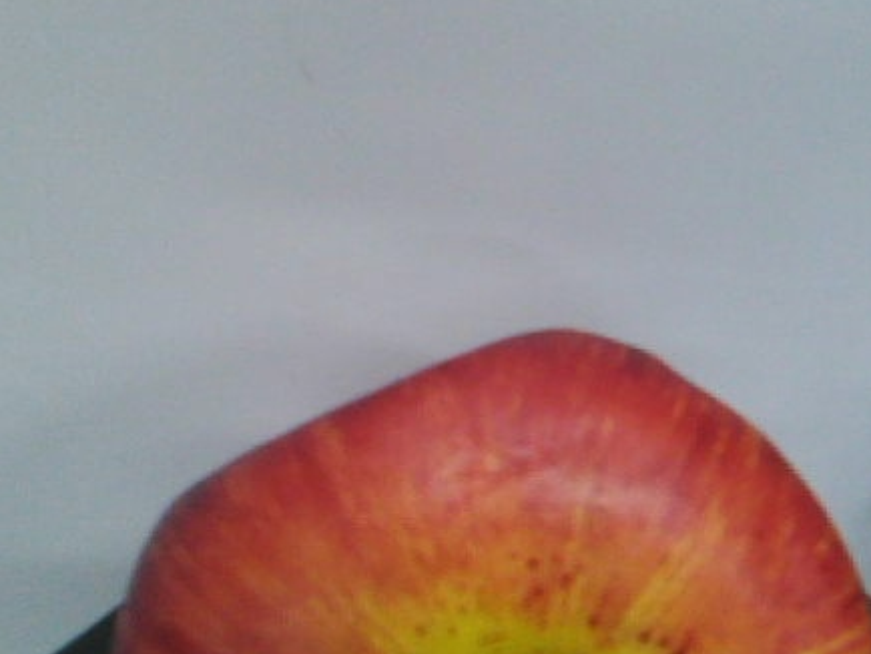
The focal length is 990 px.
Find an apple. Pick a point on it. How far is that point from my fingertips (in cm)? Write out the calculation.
Where the fingertips would meet: pixel (515, 619), depth ~ 12.0 cm
Apple: pixel (512, 622), depth ~ 7.8 cm
Ahead = object depth - fingertip depth = 7.8 - 12.0 = -4.2 cm
Right of the fingertips ~ 0.0 cm
Down from the fingertips ~ -1.0 cm
Straight-line distance = sqrt(ahead**2 + right**2 + down**2) = sqrt((-4.2)**2 + 0.0**2 + (-1.0)**2) = 4.3 cm
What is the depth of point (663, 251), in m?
0.136
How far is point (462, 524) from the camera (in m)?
0.078
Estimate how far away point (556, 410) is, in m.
0.081
